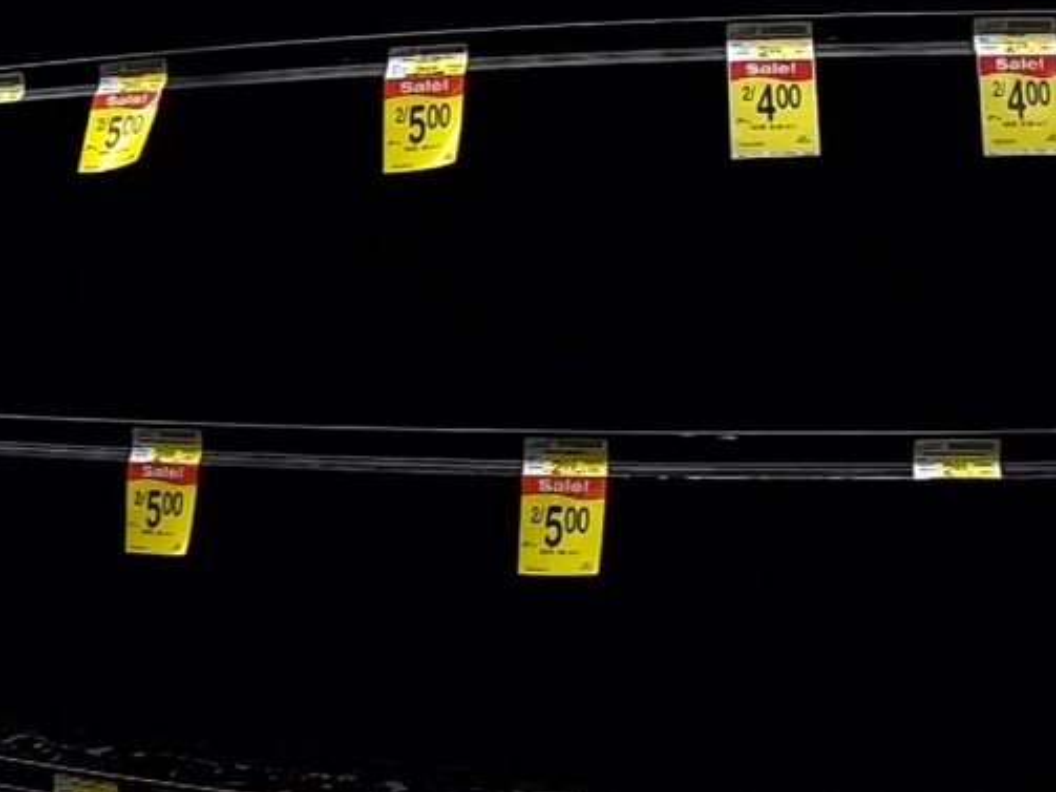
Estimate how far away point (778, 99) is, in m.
1.304
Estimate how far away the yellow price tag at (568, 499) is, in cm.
130.8
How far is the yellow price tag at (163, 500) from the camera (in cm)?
144.2
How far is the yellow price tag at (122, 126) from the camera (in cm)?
145.8
